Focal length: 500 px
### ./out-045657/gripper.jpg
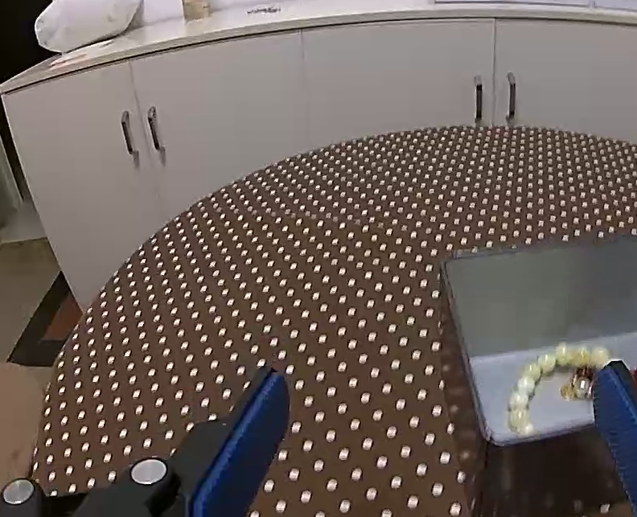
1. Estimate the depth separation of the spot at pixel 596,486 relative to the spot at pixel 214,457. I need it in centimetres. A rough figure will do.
6 cm
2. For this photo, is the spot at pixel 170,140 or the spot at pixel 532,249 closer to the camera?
the spot at pixel 532,249
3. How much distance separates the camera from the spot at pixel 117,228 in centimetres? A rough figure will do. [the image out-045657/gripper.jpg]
118 cm
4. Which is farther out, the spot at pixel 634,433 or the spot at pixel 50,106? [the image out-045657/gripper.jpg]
the spot at pixel 50,106
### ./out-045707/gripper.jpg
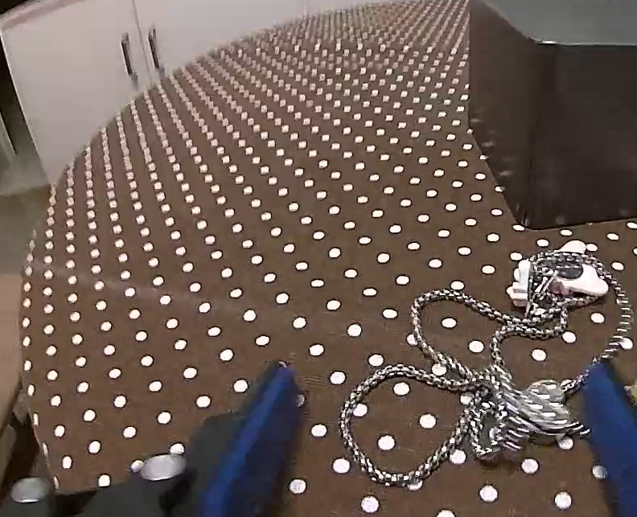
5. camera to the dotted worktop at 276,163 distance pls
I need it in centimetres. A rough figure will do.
22 cm
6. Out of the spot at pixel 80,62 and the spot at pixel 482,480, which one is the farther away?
the spot at pixel 80,62
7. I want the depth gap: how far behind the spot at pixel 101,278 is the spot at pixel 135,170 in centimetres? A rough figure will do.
6 cm
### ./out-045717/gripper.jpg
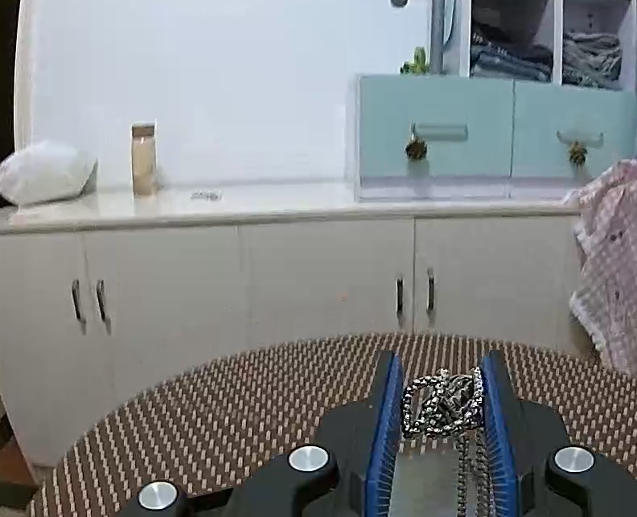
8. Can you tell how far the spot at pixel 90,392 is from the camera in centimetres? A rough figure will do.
114 cm
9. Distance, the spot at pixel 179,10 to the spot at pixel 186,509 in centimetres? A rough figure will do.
155 cm
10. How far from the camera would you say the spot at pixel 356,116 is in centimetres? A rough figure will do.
107 cm
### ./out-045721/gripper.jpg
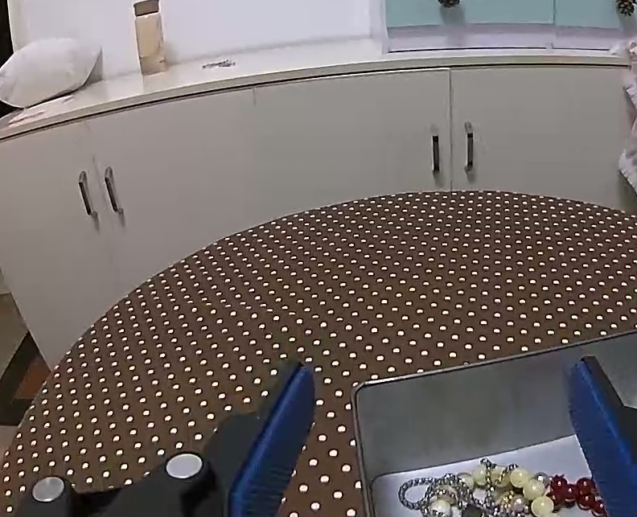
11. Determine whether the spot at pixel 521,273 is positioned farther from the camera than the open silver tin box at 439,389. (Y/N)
Y
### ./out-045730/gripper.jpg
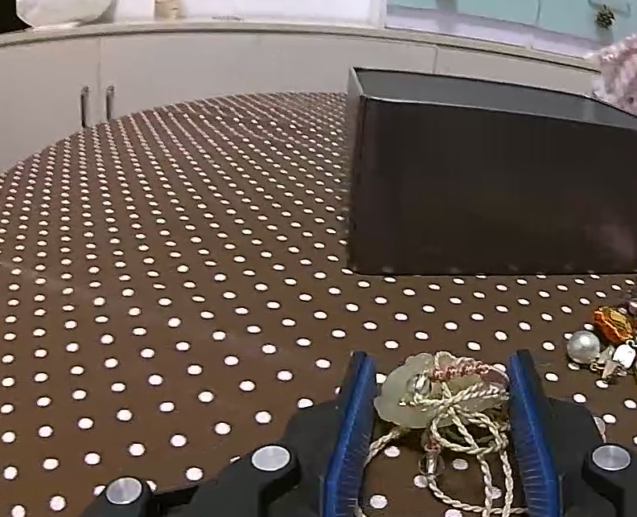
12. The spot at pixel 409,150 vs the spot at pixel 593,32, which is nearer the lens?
the spot at pixel 409,150
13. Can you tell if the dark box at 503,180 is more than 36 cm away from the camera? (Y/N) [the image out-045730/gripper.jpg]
N
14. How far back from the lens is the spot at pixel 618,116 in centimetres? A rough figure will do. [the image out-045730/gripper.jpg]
21 cm
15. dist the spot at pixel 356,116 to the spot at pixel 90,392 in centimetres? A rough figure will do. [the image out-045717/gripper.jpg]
94 cm
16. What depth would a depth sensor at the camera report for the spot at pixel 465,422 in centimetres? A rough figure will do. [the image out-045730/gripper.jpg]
11 cm
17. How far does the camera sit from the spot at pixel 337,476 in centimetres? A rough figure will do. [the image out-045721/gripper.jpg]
22 cm
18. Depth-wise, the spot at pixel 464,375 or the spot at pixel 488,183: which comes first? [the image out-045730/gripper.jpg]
the spot at pixel 464,375
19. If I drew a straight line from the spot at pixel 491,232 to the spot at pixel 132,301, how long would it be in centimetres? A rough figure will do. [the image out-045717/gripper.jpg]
83 cm
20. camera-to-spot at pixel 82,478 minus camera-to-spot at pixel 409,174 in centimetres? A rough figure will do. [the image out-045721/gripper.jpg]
-74 cm
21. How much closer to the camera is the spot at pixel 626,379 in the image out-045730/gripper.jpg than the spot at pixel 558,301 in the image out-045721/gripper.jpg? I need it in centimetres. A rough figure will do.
17 cm
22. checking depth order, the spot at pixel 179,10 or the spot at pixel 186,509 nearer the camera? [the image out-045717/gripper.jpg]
the spot at pixel 186,509
